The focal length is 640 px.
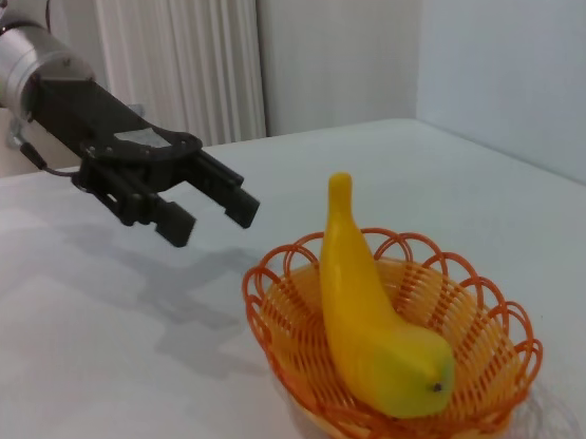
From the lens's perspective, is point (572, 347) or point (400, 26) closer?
point (572, 347)

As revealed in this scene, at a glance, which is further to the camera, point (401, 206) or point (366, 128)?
point (366, 128)

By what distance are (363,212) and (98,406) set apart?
0.944ft

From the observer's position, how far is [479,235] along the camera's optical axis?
492 millimetres

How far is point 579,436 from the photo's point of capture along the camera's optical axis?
0.953 ft

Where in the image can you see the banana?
(370, 304)

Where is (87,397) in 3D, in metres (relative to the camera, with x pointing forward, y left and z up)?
(0.341, 0.108, -0.094)

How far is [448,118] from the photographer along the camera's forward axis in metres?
0.76

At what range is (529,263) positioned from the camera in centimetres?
44.7

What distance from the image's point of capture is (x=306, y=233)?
516 mm

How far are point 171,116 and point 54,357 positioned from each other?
1.30m

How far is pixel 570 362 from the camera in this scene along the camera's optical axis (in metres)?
0.34

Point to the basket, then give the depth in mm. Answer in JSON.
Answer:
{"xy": [496, 345], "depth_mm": 308}

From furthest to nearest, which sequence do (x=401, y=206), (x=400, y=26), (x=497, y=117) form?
(x=400, y=26)
(x=497, y=117)
(x=401, y=206)

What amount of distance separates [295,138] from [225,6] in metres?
0.94

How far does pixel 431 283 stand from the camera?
0.38 m

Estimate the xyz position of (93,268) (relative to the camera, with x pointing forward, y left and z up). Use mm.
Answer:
(481, 148, -37)

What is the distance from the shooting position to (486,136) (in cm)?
69.5

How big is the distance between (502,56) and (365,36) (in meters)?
0.54
